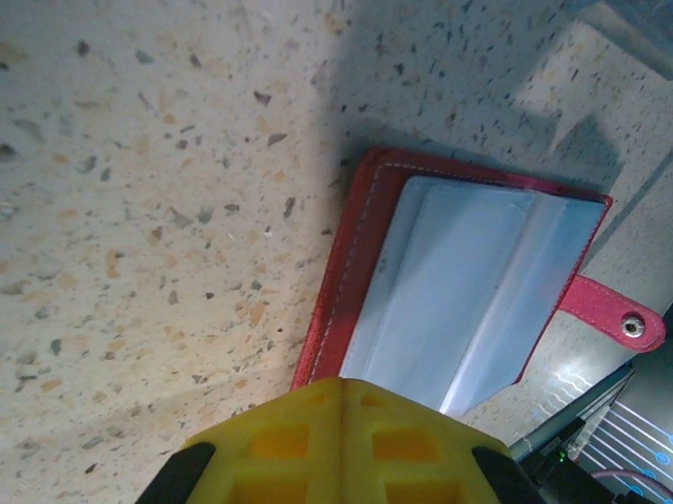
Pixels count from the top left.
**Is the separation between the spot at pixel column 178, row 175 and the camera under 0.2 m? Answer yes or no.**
yes

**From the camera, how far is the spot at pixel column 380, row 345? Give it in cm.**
11.0 cm

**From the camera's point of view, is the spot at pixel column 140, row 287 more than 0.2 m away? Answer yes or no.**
no

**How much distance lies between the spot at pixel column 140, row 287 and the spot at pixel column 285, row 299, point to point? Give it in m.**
0.032 m

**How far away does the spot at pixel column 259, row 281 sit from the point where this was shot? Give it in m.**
0.085 m

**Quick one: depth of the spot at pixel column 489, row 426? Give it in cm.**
25.2 cm

